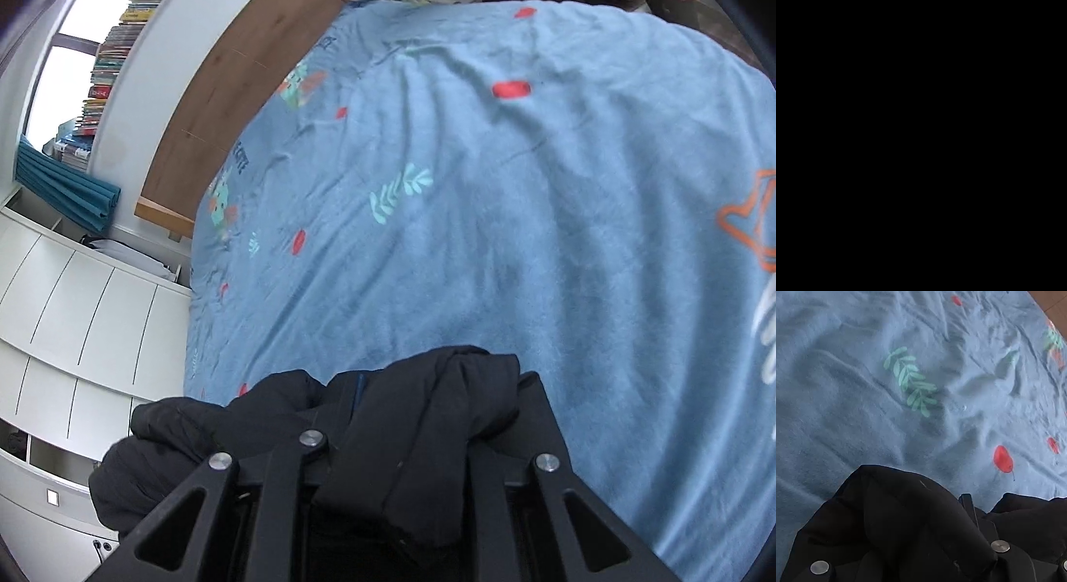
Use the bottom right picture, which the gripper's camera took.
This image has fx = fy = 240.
Operator: Which is at a greater distance from the camera, the black padded coat near <907, 524> or the bed near <783, 351>? Use a full sentence.
Robot: Of the black padded coat near <907, 524> and the bed near <783, 351>, the more distant from the viewpoint is the bed.
Operator: Is pixel <933, 451> nearer to the point the photo was taken from than pixel <1037, 334>?
Robot: Yes
Operator: Tell me which of pixel <997, 436> and pixel <817, 293> sits nearer to the lens. Use a full sentence.
Robot: Of pixel <997, 436> and pixel <817, 293>, the lower depth value goes to pixel <817, 293>.
Operator: Would you say pixel <910, 419> sits under 4 inches away from the camera?
Robot: No
